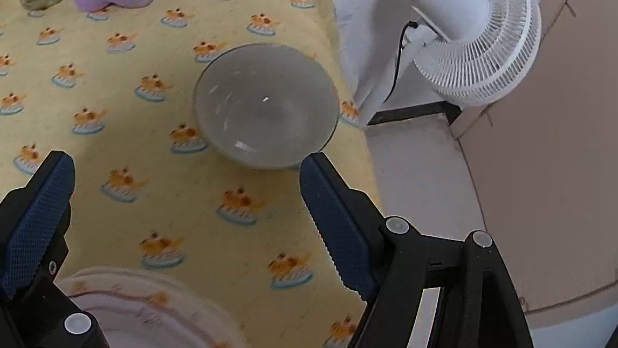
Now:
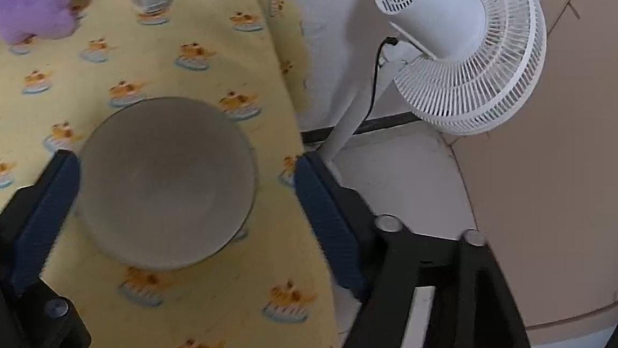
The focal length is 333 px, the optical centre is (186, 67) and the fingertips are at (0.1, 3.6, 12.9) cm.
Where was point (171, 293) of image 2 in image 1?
[263, 212]
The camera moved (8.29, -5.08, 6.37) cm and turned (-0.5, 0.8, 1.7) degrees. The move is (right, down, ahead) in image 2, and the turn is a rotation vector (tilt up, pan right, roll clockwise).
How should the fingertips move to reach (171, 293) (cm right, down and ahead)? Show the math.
In image 1: (263, 212)
Lens distortion: too large to triangulate
Depth ~ 22.0 cm
Right of the camera ~ -1.2 cm
Down from the camera ~ 17.9 cm
From the fingertips = (right, down, depth) - fingertips = (-1.2, 17.9, 22.0) - (0.1, 3.6, 12.9) = (-1.3, 14.3, 9.1) cm
Between the fingers? no
